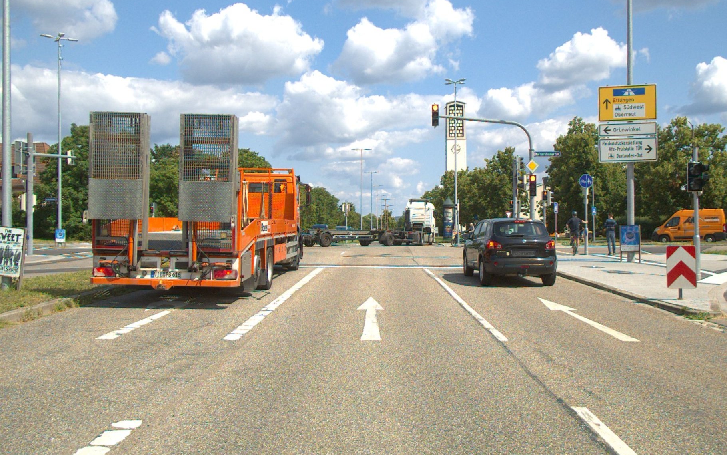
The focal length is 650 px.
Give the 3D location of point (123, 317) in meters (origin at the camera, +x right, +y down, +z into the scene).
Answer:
(-3.80, 1.36, 10.35)

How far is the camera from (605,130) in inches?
893

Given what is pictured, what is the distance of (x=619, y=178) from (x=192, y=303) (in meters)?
68.4

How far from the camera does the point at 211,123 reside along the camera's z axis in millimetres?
10931

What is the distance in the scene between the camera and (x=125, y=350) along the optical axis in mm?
7672

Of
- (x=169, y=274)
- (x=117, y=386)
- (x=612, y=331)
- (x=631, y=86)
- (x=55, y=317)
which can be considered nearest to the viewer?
(x=117, y=386)

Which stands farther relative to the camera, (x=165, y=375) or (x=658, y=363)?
(x=658, y=363)

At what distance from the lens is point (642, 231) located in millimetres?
57634

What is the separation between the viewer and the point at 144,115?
1085 centimetres

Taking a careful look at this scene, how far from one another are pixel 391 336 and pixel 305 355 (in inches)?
61.9

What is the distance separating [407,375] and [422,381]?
1.16ft

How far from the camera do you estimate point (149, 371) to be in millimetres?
6673

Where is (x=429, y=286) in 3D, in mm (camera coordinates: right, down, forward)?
(1554, 1332, 15243)

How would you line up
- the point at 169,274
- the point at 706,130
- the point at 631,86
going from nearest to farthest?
the point at 169,274, the point at 631,86, the point at 706,130

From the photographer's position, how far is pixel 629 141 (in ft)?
73.8

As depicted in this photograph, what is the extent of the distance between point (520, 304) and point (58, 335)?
7.78 meters

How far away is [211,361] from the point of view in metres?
7.13

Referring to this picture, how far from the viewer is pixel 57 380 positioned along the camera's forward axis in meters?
6.36

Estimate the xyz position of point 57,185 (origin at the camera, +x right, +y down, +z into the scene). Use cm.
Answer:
(-3134, -408, 6679)

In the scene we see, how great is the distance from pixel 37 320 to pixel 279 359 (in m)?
4.87

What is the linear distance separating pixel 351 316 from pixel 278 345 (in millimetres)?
2489

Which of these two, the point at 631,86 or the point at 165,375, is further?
the point at 631,86
